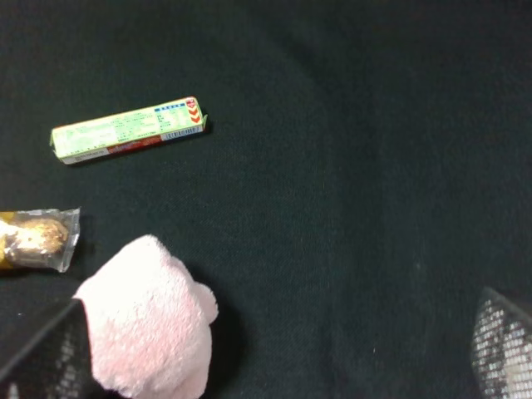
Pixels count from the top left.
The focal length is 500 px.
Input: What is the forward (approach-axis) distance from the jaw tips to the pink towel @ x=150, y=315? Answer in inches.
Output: 6.9in or so.
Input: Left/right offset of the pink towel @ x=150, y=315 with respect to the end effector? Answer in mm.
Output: 78mm left.
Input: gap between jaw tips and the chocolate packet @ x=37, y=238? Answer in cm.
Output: The gap is 32.7cm.
